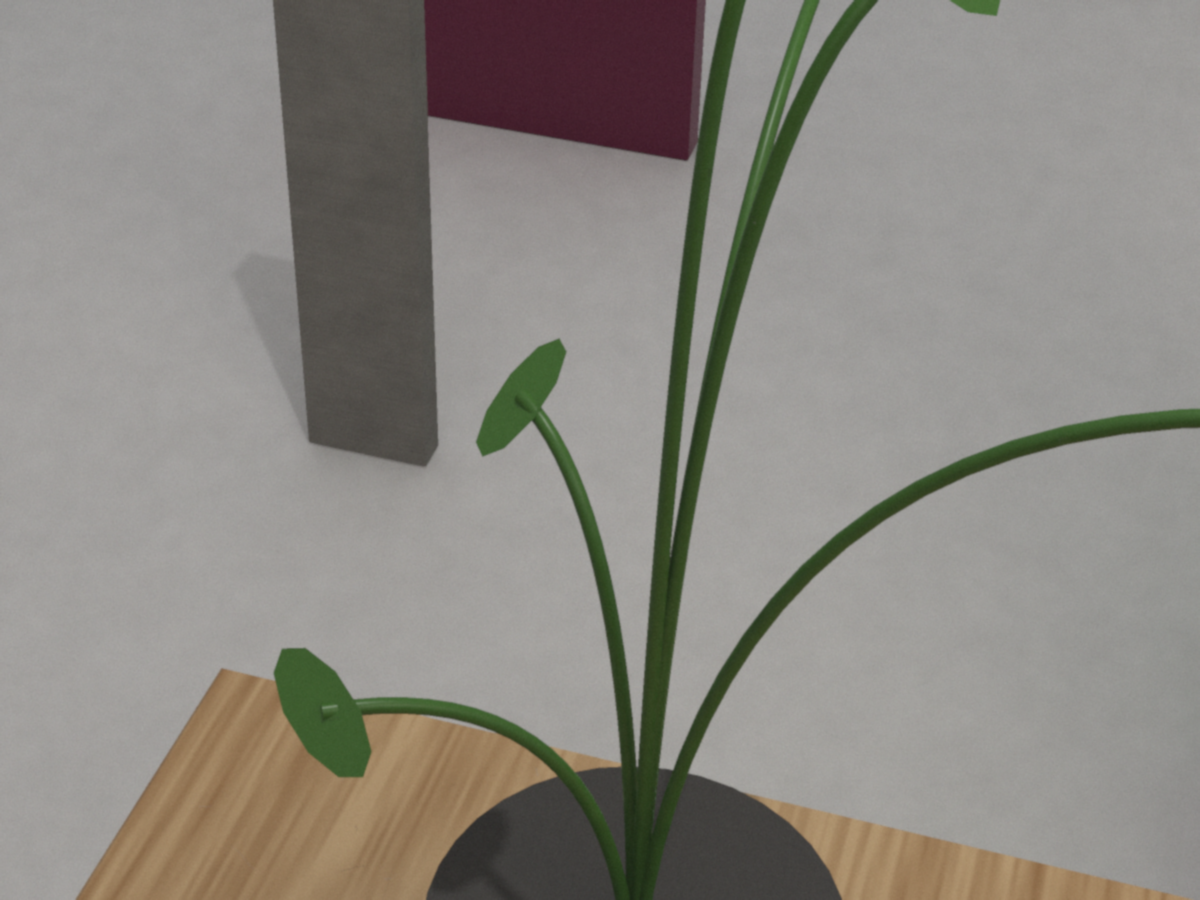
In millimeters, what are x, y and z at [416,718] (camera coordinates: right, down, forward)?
(-68, 99, 772)

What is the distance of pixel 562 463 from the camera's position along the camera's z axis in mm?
508

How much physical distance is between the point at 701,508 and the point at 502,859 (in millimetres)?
1508

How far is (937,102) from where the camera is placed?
2.744 meters

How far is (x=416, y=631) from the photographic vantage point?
1940 millimetres

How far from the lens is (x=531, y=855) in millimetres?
588

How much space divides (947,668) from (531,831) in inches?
53.89

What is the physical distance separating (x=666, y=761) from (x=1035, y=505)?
1.710 feet

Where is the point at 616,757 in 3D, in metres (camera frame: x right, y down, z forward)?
(0.014, 0.268, 1.822)

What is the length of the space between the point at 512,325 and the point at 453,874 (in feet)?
5.790

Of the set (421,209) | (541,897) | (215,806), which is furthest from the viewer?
(421,209)

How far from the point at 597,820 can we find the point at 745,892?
66 millimetres

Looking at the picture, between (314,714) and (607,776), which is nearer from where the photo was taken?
(314,714)

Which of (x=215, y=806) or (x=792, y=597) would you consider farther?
(x=215, y=806)

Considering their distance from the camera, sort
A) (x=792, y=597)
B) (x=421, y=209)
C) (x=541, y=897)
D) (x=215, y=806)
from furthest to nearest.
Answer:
(x=421, y=209) → (x=215, y=806) → (x=541, y=897) → (x=792, y=597)

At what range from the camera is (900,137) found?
8.762ft

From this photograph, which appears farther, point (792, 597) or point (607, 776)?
point (607, 776)

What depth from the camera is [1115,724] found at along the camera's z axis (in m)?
1.867

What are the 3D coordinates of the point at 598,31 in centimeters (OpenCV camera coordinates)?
(-0.2, -50.8, 253.4)

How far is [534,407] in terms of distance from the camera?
513 millimetres

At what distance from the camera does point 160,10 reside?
2.897 m

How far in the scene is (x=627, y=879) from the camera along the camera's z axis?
0.559m

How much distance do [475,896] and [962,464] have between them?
21.2 cm
